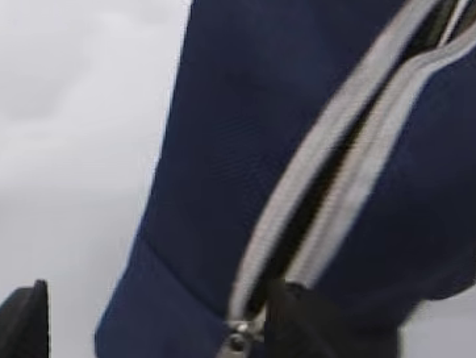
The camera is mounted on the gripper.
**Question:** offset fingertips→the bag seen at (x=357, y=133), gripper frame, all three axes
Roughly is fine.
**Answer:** Right: 5 centimetres, up: 2 centimetres, forward: 5 centimetres.

